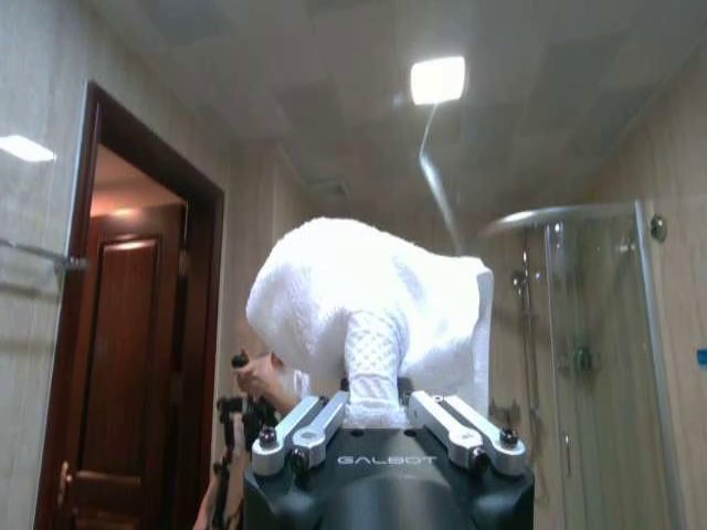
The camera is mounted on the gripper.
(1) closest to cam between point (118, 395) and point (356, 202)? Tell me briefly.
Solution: Point (118, 395), it seems.
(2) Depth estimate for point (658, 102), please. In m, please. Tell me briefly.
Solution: Looks like 1.70 meters.
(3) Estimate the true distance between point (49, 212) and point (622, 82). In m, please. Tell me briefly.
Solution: I get 2.25 meters.
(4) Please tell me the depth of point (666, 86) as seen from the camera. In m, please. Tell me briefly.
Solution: 1.64 meters, roughly.
